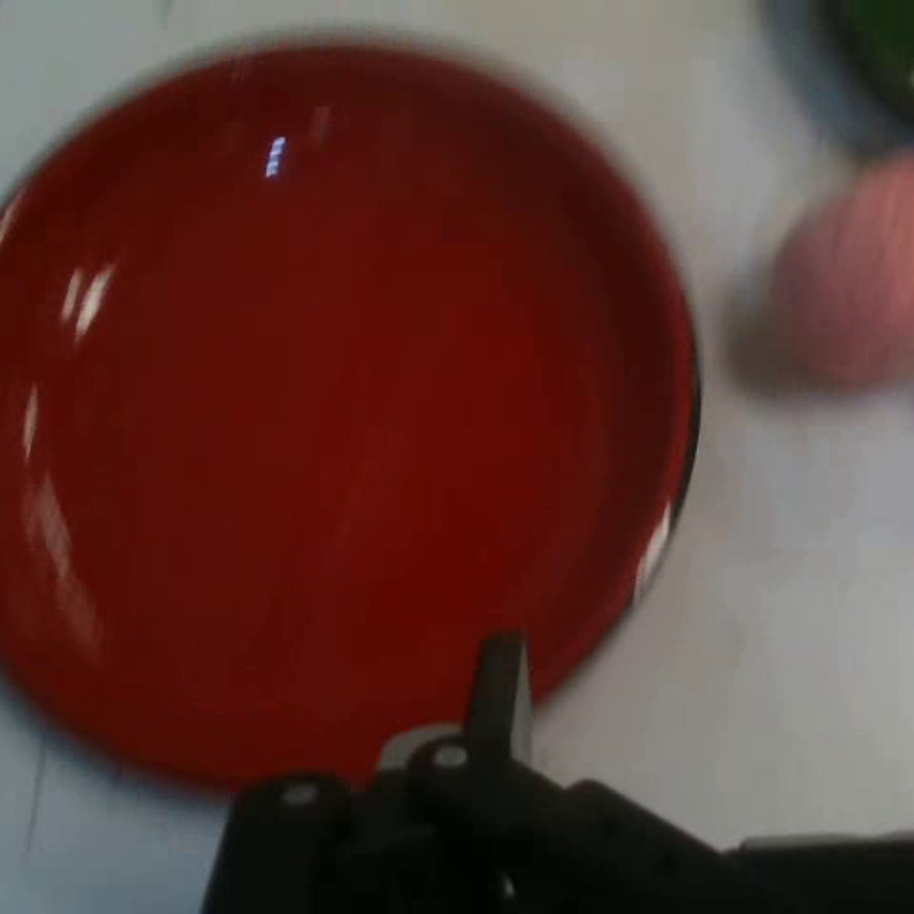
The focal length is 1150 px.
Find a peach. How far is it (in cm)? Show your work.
Location: (886, 267)
Edges: (860, 177), (900, 381)
Apparent size = √((900 − 860)² + (381 − 177)²) = 208 px
Physical size ≈ 6.8 cm
Depth = focal length × physical size ÷ apparent size = 1150 × 6.8 ÷ 208 = 37.6 cm
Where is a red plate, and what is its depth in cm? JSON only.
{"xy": [318, 400], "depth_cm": 38.8}
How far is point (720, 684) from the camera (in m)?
0.370
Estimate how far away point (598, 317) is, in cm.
39.0
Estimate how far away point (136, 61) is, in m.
0.428
